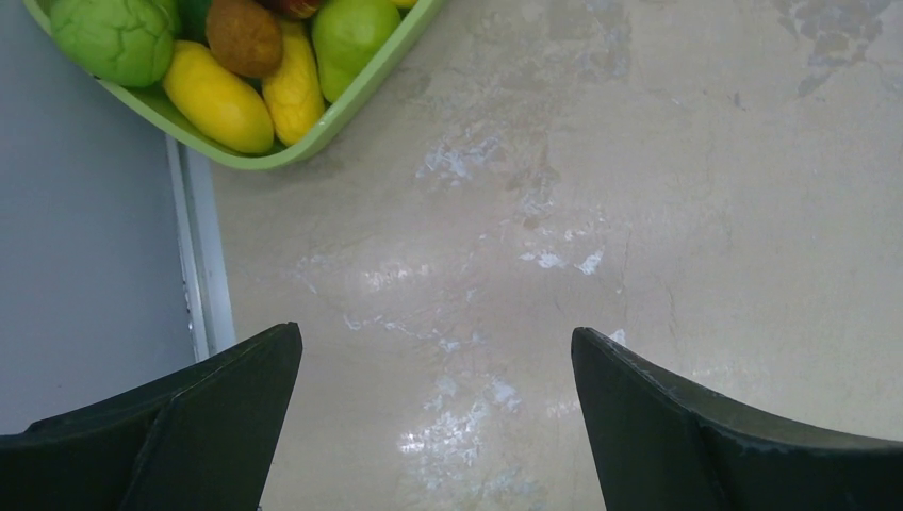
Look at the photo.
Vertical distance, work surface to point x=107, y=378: 65 mm
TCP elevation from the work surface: 256 mm
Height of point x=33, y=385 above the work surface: 119 mm
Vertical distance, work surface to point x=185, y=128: 77 mm
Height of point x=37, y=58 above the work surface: 82 mm
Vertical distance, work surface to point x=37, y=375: 116 mm
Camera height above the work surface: 404 mm
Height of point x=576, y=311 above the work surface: 0 mm
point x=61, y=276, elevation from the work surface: 89 mm
